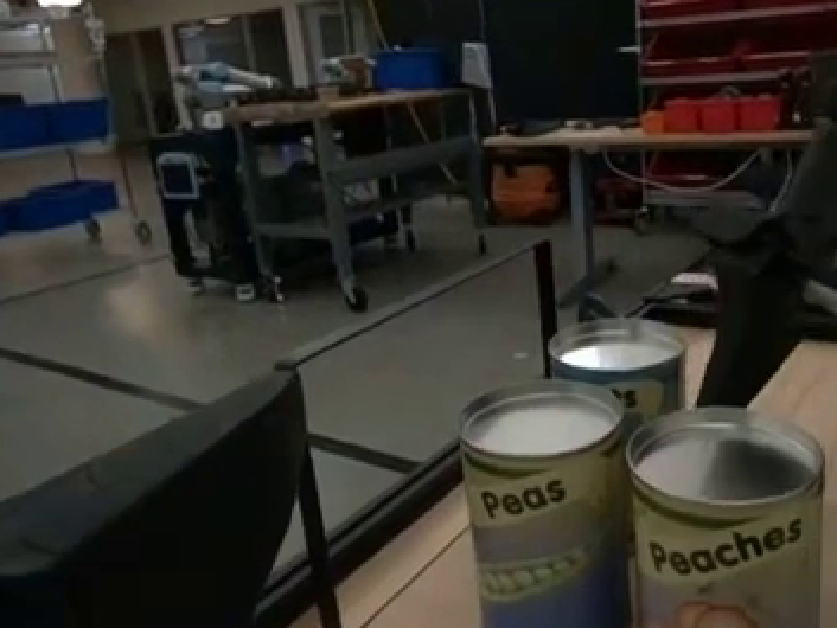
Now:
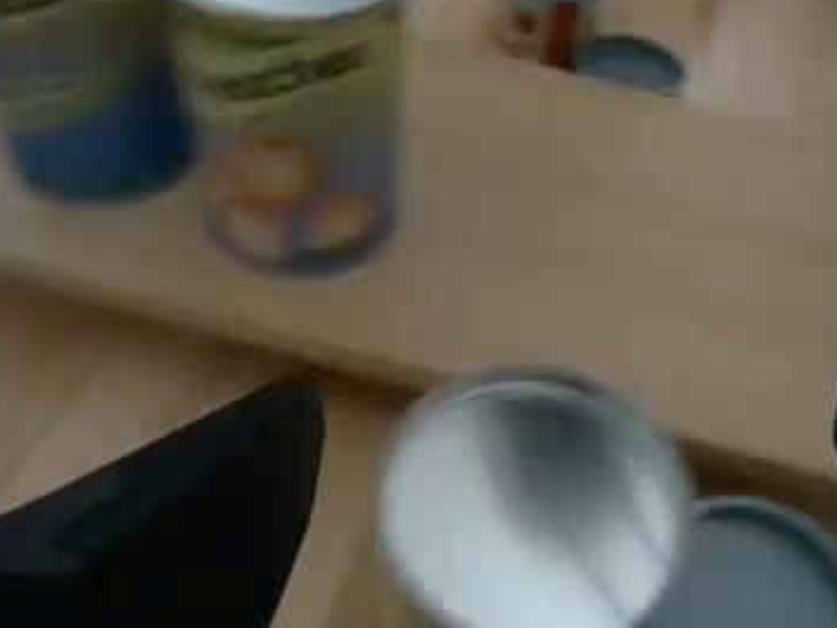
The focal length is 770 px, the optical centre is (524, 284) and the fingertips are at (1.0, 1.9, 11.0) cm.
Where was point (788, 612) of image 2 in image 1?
out of view
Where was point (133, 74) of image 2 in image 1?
[595, 558]
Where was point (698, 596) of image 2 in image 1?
out of view
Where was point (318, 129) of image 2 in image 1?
[755, 597]
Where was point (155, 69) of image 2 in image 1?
[613, 553]
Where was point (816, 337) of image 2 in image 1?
out of view
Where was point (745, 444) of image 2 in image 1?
out of view
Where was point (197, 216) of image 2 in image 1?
out of view
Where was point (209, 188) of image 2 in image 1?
out of view
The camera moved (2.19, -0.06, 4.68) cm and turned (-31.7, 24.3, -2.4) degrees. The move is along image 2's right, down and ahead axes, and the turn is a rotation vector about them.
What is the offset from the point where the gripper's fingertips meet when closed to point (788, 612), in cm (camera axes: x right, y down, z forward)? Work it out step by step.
In image 1: out of view, so can't triangulate
Estimated depth ≈ 21.0 cm
Right of the camera = (x - centre x) · depth / focal length = (788 - 524) · 21.0 / 770 = 7.2 cm
Down from the camera = (y - centre y) · depth / focal length = (612 - 284) · 21.0 / 770 = 8.9 cm
Offset = (right, down, depth) - fingertips = (7.2, 8.9, 21.0) - (1.0, 1.9, 11.0) = (6.2, 7.0, 10.0) cm
Between the fingers? no
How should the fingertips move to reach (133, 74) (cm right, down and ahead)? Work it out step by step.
In image 1: (595, 558)
Lens distortion: small
Without the rotation = (595, 558) rotated by (31.7, -24.3, 2.4) degrees = (250, 110)
Shift in x = 250 - 133 = 117 px
Pixels from centre = 250 - 524 = -274 px
Depth = (focal length · move right - pixels from centre · move ahead) / shift = (770 · 2.19 - (-274) · 4.68) / 117 = (1686.3 - (-1282.32)) / 117 = 2968.62 / 117 = 25.4 cm
Right of the camera = (x - centre x) · depth / focal length = (133 - 524) · 25.4 / 770 = -12.9 cm
Down from the camera = (y - centre y) · depth / focal length = (74 - 284) · 25.4 / 770 = -6.9 cm
Offset = (right, down, depth) - fingertips = (-12.9, -6.9, 25.4) - (1.0, 1.9, 11.0) = (-13.9, -8.8, 14.4) cm
Between the fingers? no
